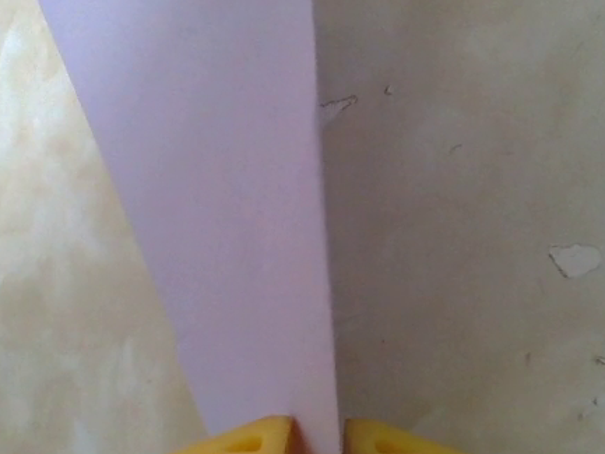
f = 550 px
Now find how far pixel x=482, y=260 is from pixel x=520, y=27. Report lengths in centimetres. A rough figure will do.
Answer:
4 centimetres
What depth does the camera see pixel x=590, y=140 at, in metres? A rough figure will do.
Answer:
0.09 metres
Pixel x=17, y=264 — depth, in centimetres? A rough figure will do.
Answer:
16 centimetres
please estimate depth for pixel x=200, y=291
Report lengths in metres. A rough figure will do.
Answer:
0.13 metres
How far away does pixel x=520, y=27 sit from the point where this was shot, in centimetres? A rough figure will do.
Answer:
9 centimetres
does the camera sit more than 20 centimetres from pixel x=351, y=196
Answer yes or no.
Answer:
No
